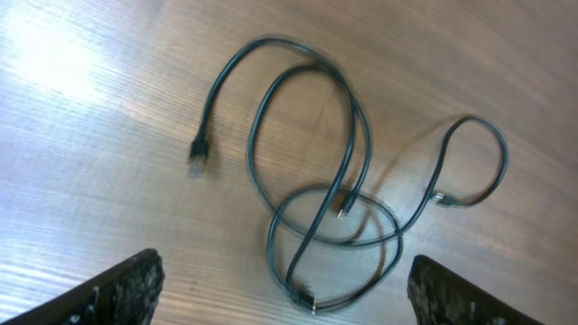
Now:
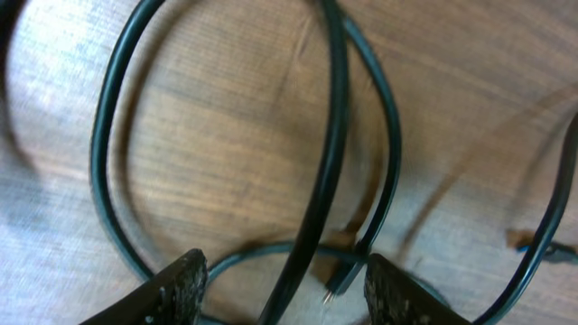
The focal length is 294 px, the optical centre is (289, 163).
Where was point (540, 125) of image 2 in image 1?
[436, 135]
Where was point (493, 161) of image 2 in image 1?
[414, 152]
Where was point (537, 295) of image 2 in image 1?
[442, 225]
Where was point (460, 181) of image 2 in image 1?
[399, 162]
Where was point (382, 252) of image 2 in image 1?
[364, 194]
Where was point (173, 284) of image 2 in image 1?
on the gripper
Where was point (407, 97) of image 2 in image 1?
[373, 121]
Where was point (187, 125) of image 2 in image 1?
[279, 132]
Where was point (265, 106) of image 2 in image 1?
[312, 124]
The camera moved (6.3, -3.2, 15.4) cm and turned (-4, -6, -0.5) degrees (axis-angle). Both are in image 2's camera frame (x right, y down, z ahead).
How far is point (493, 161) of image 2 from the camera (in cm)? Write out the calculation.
Match in image 1: (414, 152)
Lens distortion: small
Without the rotation = (414, 152) rotated by (4, 6, 0.5) degrees = (453, 132)
Disparity in x = 453 - 493 = -40 px
Pixels from centre = 453 - 289 = 164 px
Depth = (focal length * move right - pixels from centre * move ahead) / disparity = (294 * 6.3 - 164 * 15.4) / (-40) = (1852.2 - 2525.6) / (-40) = -673.4 / (-40) = 16.8 cm
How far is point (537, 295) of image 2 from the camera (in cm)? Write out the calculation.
Match in image 1: (442, 225)
Lens distortion: small
Without the rotation = (442, 225) rotated by (4, 6, 0.5) degrees = (481, 209)
Disparity in y = 209 - 295 = -86 px
Pixels from centre = 209 - 163 = 46 px
Depth = (focal length * move down - pixels from centre * move ahead) / disparity = (294 * (-3.2) - 46 * 15.4) / (-86) = (-940.8 - 708.4) / (-86) = -1649.2 / (-86) = 19.2 cm
